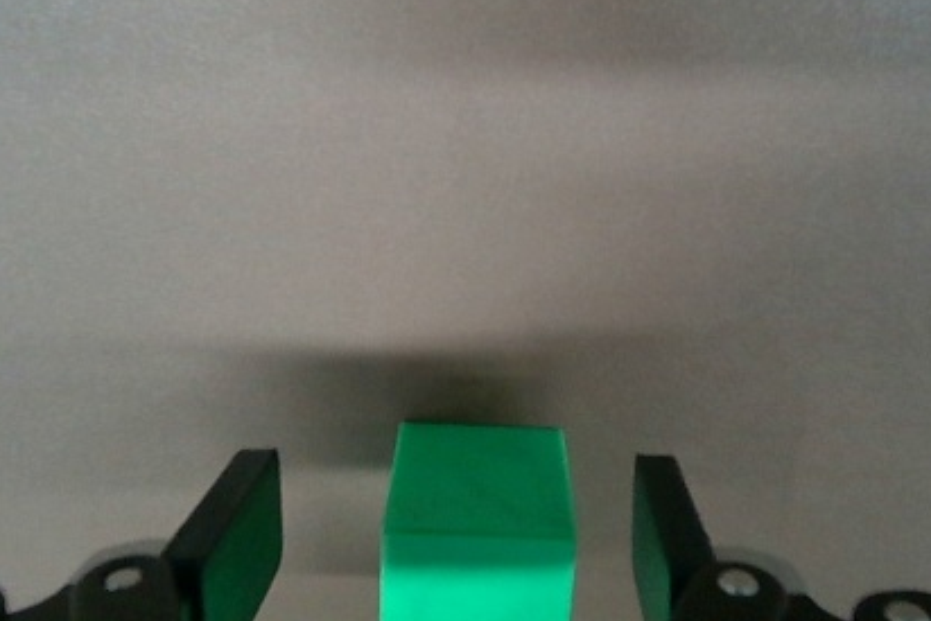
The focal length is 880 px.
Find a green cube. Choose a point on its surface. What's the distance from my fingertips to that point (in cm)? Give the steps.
Where the fingertips would meet: at (455, 530), depth ≈ 16.4 cm
Green cube: at (477, 552), depth ≈ 14.5 cm
Forward = object depth - fingertip depth = 14.5 - 16.4 = -1.9 cm
Right of the fingertips ≈ 0.5 cm
Down from the fingertips ≈ -0.4 cm
Straight-line distance = sqrt(forward^2 + right^2 + down^2) = sqrt((-1.9)^2 + 0.5^2 + (-0.4)^2) = 2.0 cm
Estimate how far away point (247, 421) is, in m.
0.179
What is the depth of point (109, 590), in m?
0.111
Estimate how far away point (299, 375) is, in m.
0.176
